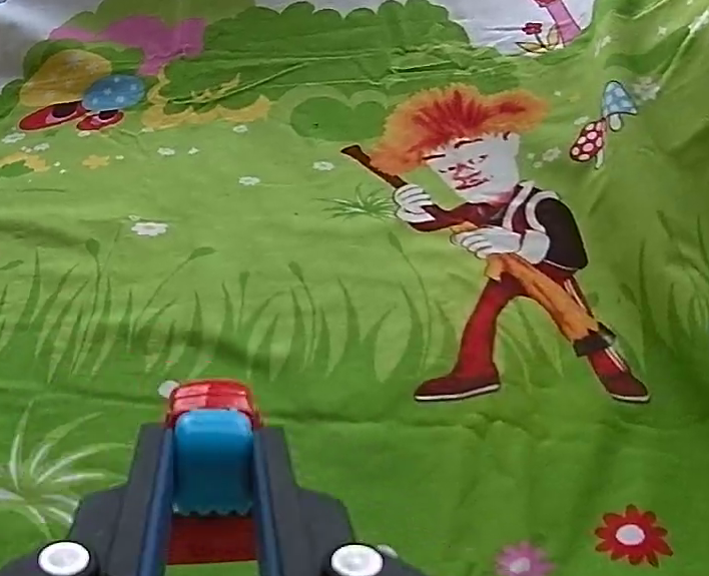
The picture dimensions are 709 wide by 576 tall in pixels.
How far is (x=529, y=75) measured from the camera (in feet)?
1.426

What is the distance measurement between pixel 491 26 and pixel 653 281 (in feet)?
0.898

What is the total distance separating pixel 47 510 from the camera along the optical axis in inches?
8.72

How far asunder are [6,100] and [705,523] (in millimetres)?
588

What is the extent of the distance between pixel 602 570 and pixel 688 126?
0.257 metres

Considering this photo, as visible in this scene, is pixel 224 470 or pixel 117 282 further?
pixel 117 282

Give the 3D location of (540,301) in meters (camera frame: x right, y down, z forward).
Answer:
(0.100, 0.007, 0.320)

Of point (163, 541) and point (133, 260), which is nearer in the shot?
point (163, 541)

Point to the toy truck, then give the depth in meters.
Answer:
[210, 449], 0.115 meters

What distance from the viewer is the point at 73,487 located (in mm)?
231

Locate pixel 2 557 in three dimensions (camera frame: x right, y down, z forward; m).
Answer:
(-0.137, 0.113, 0.203)

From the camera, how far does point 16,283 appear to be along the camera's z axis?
1.049ft

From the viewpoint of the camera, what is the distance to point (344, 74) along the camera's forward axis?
462mm

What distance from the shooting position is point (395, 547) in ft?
0.729

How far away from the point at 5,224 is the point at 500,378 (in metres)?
0.320

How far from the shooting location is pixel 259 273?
0.330m

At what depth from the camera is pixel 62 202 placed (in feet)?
1.241

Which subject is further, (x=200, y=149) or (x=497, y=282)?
(x=200, y=149)
